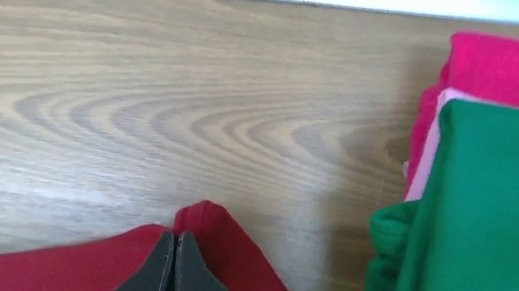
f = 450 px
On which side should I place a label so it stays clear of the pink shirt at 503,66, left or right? left
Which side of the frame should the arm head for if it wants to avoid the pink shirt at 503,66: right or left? left
